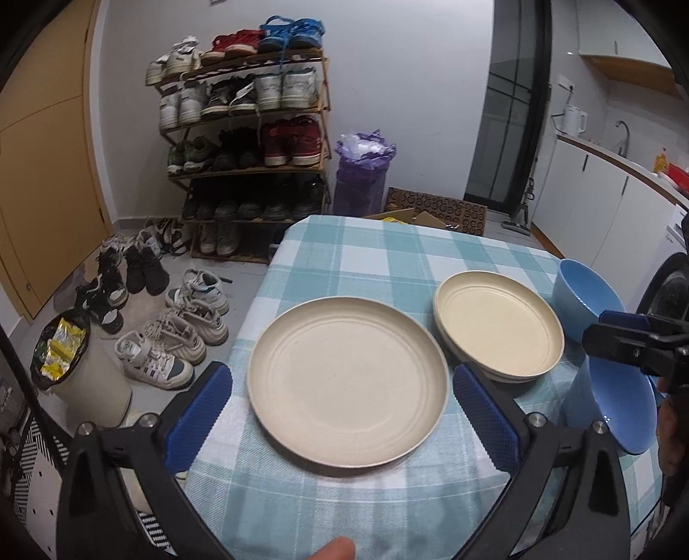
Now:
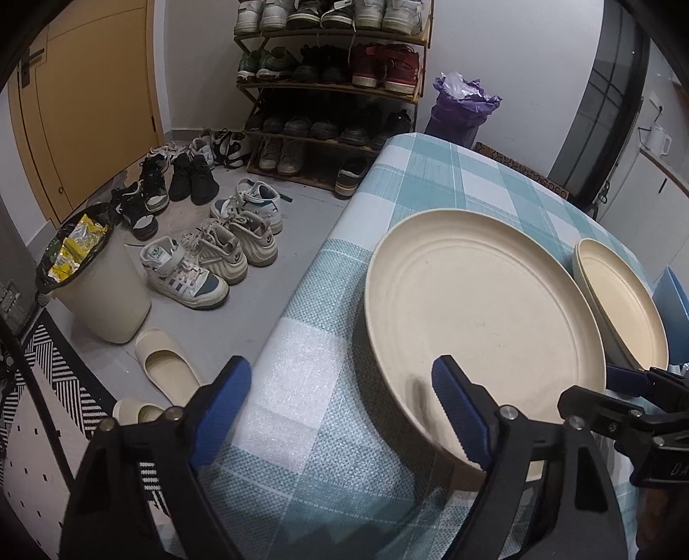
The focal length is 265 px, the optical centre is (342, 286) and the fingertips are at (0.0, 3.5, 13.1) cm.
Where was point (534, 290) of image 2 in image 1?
[385, 341]
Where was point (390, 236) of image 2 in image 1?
[264, 335]
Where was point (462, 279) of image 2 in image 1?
[321, 348]
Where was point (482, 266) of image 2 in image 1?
[340, 334]
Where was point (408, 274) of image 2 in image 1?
[282, 353]
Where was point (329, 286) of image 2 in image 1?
[236, 370]
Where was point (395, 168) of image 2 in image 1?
[283, 265]
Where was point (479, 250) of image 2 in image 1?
[339, 322]
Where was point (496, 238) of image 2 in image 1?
[354, 309]
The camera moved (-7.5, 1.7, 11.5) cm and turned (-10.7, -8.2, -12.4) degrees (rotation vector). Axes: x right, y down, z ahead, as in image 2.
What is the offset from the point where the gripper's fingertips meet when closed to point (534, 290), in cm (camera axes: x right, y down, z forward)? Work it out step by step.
In image 1: (385, 341)
Lens distortion: too large to triangulate
Depth by eye ≈ 17.8 cm
Right of the camera ≈ 15.9 cm
Down from the camera ≈ 0.3 cm
From the fingertips = (right, down, depth) − fingertips = (15.9, 0.3, 17.8) − (0.0, 3.5, 13.1) = (15.9, -3.2, 4.7) cm
Would the fingertips close on that exact spot? no
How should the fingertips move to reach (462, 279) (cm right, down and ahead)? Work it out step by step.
In image 1: (321, 348)
Lens distortion: too large to triangulate
Depth by eye ≈ 17.2 cm
Right of the camera ≈ 8.4 cm
Down from the camera ≈ -0.5 cm
From the fingertips = (right, down, depth) − fingertips = (8.4, -0.5, 17.2) − (0.0, 3.5, 13.1) = (8.4, -4.0, 4.1) cm
Would the fingertips close on that exact spot? no
